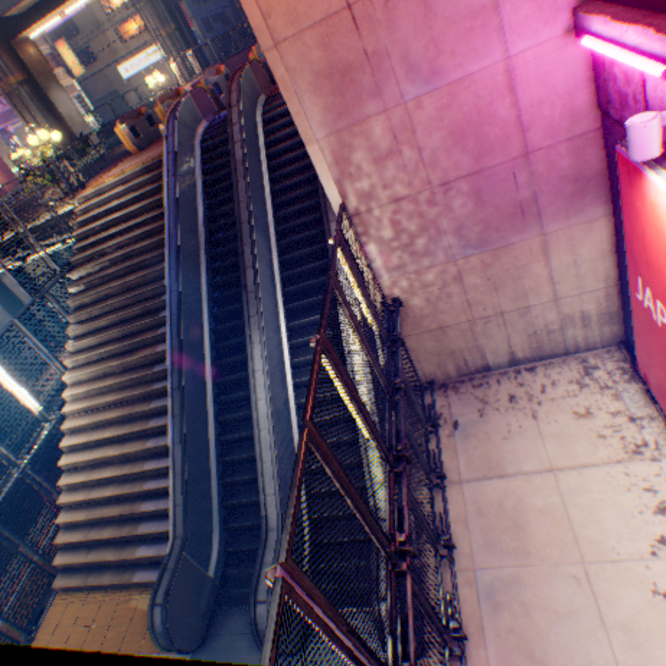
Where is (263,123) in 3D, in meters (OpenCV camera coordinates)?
(-1.88, -5.58, 11.76)

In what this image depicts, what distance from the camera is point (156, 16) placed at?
1452 inches

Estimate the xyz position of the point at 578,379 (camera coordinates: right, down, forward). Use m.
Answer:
(4.72, 0.86, 9.43)

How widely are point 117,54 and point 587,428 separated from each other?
2383 inches

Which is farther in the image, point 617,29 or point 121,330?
point 121,330

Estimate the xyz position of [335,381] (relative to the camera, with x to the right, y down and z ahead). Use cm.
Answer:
(0, 54, 539)

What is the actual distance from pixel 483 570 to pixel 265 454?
154 inches

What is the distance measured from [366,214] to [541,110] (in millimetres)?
3059

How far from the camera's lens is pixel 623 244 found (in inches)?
287

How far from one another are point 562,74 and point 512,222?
2.35 m

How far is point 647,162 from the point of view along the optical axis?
18.8ft

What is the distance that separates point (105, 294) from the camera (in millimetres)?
11995

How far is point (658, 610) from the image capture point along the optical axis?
21.3 ft

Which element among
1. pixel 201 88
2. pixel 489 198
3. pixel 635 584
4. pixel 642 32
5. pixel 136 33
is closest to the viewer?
pixel 642 32

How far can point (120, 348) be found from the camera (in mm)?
11282

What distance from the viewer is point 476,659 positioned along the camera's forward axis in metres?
6.80

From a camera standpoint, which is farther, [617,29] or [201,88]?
[201,88]

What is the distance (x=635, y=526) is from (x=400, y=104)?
23.5 feet

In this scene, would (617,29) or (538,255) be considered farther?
(538,255)

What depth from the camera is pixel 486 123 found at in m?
7.11

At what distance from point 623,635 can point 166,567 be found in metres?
6.90

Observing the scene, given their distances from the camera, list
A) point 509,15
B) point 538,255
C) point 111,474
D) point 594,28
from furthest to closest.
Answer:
point 111,474 → point 538,255 → point 509,15 → point 594,28

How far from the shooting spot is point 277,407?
8839 mm
